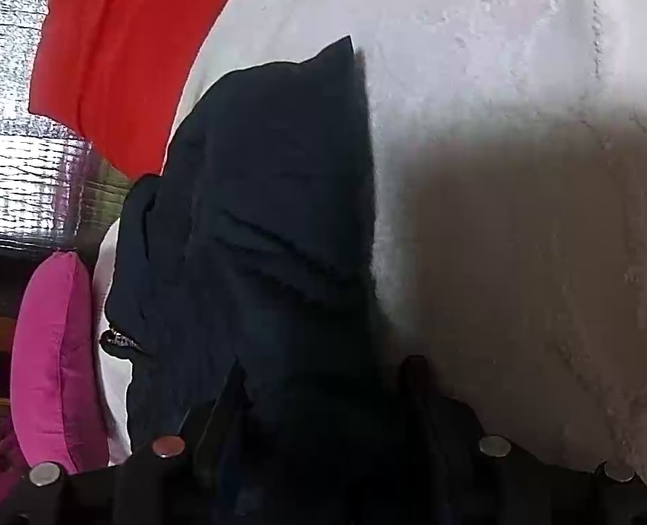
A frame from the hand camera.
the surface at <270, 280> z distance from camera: 13.9 centimetres
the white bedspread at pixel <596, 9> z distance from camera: 7.1 centimetres
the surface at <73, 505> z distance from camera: 6.4 centimetres
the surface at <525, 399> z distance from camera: 8.9 centimetres
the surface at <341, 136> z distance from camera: 15.0 centimetres
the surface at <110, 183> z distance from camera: 85.4 centimetres
